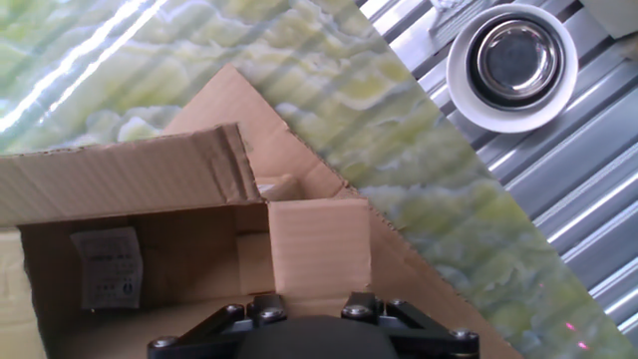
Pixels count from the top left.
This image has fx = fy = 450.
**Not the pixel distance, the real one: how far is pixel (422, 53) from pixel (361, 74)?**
5.4 cm

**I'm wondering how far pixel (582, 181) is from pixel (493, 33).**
14.6 cm

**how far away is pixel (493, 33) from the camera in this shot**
36.0 cm

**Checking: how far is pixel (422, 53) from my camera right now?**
38.3 cm

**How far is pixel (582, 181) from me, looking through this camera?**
38.1 cm

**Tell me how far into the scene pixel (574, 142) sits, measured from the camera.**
37.9 cm

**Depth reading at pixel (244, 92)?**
38.9 cm

